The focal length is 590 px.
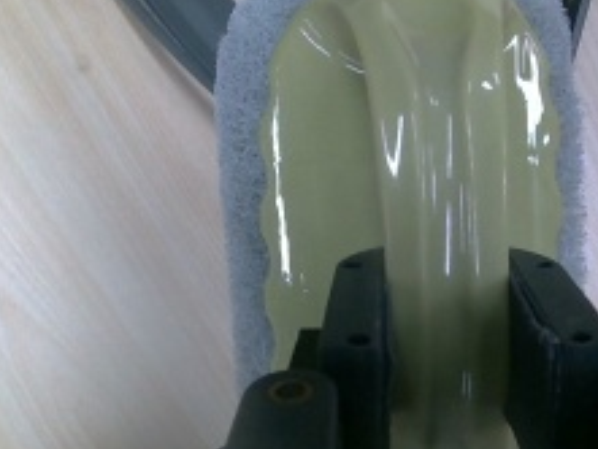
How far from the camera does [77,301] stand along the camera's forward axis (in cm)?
25.0

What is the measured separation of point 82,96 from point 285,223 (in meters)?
0.149

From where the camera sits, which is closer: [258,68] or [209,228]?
[258,68]

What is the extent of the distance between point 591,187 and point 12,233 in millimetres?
231

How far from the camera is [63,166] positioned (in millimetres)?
245

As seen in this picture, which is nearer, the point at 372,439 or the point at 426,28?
the point at 372,439

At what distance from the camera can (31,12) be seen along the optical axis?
24.1 cm

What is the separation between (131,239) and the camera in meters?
0.245

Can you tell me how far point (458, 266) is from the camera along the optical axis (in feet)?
0.299

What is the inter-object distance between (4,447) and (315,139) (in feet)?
0.721

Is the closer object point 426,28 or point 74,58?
point 426,28

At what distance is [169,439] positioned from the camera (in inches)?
9.94

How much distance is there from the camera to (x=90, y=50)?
0.240 metres

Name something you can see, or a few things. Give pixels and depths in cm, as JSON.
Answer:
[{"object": "sponge", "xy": [253, 182], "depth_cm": 12.9}]

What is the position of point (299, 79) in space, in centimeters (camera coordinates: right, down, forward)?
(0.1, -2.7, 11.4)

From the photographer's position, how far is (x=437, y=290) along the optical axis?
3.58 inches

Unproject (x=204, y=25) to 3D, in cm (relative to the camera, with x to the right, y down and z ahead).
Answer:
(-3.4, -7.4, 23.4)

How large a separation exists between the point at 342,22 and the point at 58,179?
172mm
